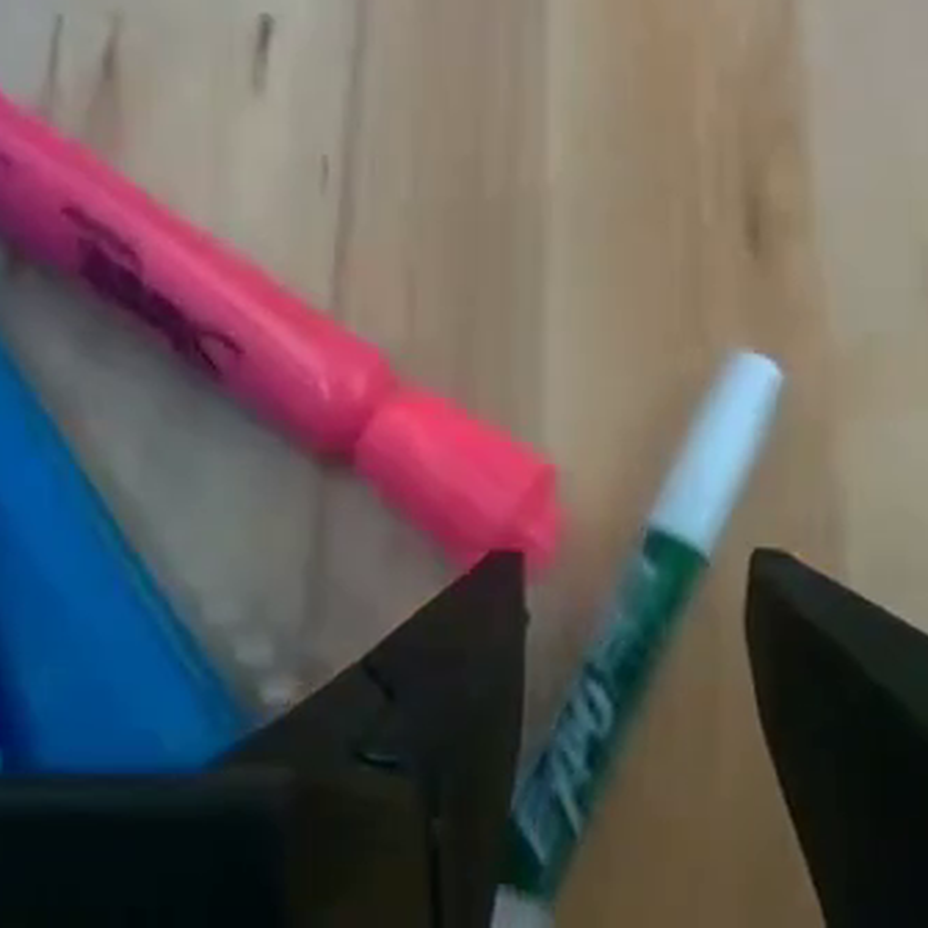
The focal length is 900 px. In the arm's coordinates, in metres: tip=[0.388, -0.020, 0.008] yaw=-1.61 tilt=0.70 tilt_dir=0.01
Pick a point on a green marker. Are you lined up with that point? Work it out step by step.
Green marker: at (705, 481)
Going straight down, the gripper lands at: (641, 609)
Offset right in the image ~ 0.009 m
Offset up in the image ~ 0.017 m
Image right, in the arm's axes = (cos(yaw), sin(yaw)) = (cos(-1.61), sin(-1.61)) = (-0.039, -0.999)
Image up, in the arm's axes = (-sin(yaw), cos(yaw)) = (0.999, -0.039)
Move = offset right * image right + offset up * image up = 0.009 * (-0.039, -0.999) + 0.017 * (0.999, -0.039) = (0.017, -0.010) m
New position = tip + move = (0.388, -0.020) + (0.017, -0.010) = (0.405, -0.030) m
Distance to move = sqrt(0.017**2 + (-0.010)**2) = 0.01972 m
Lined up (within 0.02 m)? 0.01972 < 0.02, so yes
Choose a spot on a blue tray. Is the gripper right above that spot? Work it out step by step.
Blue tray: at (103, 689)
Going straight down, the gripper lands at: (641, 609)
Offset right in the image ~ -0.073 m
Offset up in the image ~ -0.010 m
Image right, in the arm's axes = (cos(yaw), sin(yaw)) = (cos(-1.61), sin(-1.61)) = (-0.039, -0.999)
Image up, in the arm's axes = (-sin(yaw), cos(yaw)) = (0.999, -0.039)
Move = offset right * image right + offset up * image up = -0.073 * (-0.039, -0.999) + (-0.010) * (0.999, -0.039) = (-0.007, 0.073) m
New position = tip + move = (0.388, -0.020) + (-0.007, 0.073) = (0.381, 0.053) m
Distance to move = sqrt((-0.007)**2 + 0.073**2) = 0.073 m
Lined up (within 0.02 m)? 0.073 >= 0.02, so no
